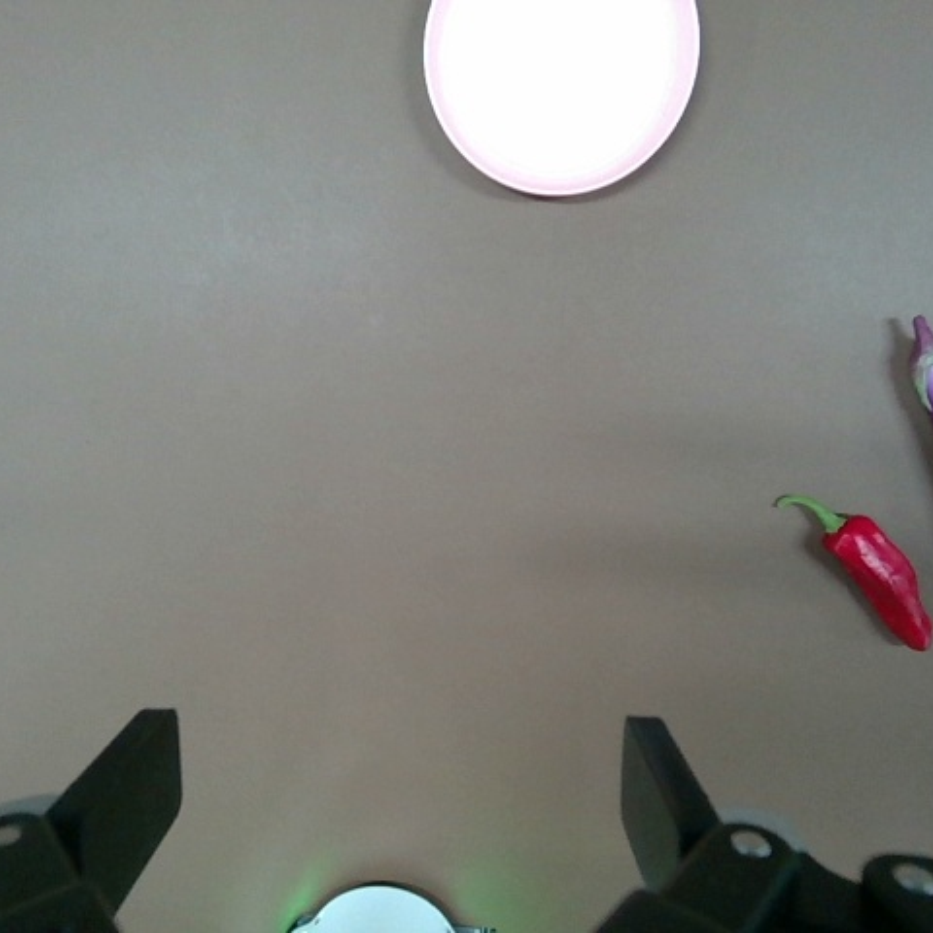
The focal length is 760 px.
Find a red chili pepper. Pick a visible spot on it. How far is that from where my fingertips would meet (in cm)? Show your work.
Where the fingertips would meet: at (402, 759), depth ≈ 16.4 cm
Red chili pepper: at (877, 564), depth ≈ 60.1 cm
Forward = object depth − fingertip depth = 60.1 − 16.4 = 43.7 cm
Right of the fingertips ≈ 35.4 cm
Down from the fingertips ≈ 1.0 cm
Straight-line distance = √(forward² + right² + down²) = √(43.7² + 35.4² + 1.0²) = 56.2 cm
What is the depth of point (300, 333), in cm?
61.8
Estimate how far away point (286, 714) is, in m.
0.69
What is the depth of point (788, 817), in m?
0.69
